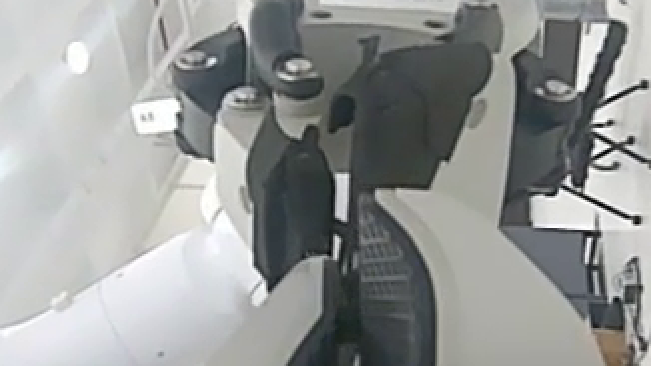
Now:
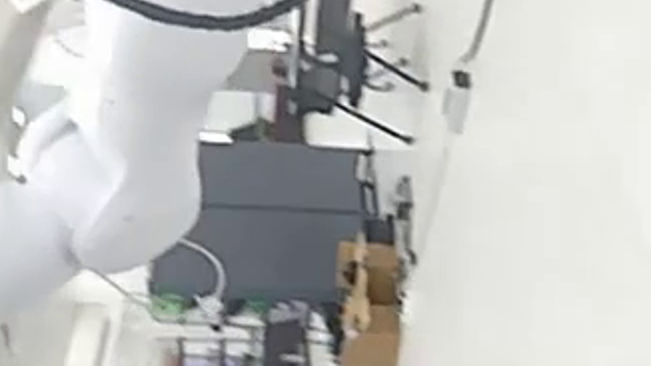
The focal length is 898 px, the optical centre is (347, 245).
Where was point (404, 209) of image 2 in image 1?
[633, 291]
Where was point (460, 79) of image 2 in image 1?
out of view
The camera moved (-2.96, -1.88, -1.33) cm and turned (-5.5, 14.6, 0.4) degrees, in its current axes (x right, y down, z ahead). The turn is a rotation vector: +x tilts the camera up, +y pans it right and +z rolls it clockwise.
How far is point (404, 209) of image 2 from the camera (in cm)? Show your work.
Match in image 1: (633, 291)
Lens distortion: small
With the camera's turn undone = (633, 291) rotated by (5.5, -14.6, -0.4) degrees = (395, 203)
Parallax in x = 395 - 404 = -9 px, too small to triangulate
Depth by eye ≈ 514.4 cm
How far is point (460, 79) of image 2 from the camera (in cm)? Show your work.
Match in image 1: out of view, so can't triangulate
Depth by eye ≈ 394.1 cm
